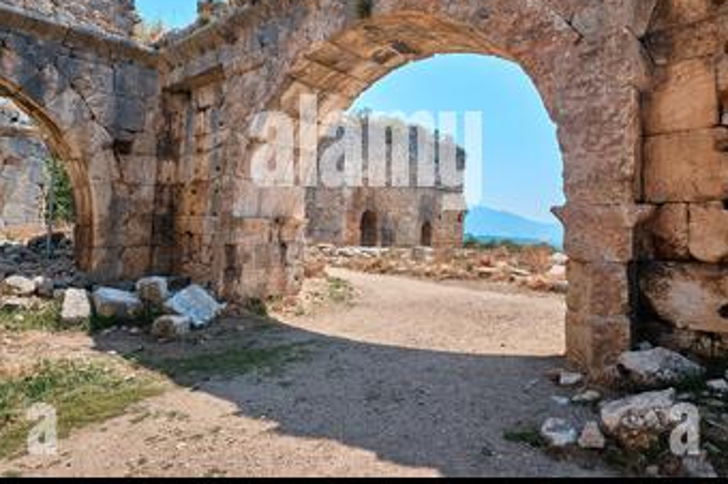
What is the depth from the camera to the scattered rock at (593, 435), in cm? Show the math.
Edges: (577, 441), (606, 441)
Actual size parallel to the image plane: about 12.6 cm
Apparent size = 606 - 577 = 29 px
Focal length: about 500 px
Distance from the camera = focal length * actual size / apparent size = 500 * 12.6 / 29 = 217.2 cm
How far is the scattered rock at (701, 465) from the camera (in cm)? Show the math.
Edges: (681, 468), (714, 468)
Actual size parallel to the image plane: about 12.5 cm
Apparent size = 714 - 681 = 33 px
Distance from the camera = focal length * actual size / apparent size = 500 * 12.5 / 33 = 189.4 cm
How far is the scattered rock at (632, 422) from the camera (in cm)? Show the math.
Edges: (598, 417), (669, 417)
Actual size parallel to the image plane: about 29.9 cm
Apparent size = 669 - 598 = 71 px
Distance from the camera = focal length * actual size / apparent size = 500 * 29.9 / 71 = 210.6 cm
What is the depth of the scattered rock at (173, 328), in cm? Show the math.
Edges: (150, 326), (190, 326)
Actual size parallel to the image plane: about 36.3 cm
Apparent size = 190 - 150 = 40 px
Distance from the camera = focal length * actual size / apparent size = 500 * 36.3 / 40 = 453.8 cm
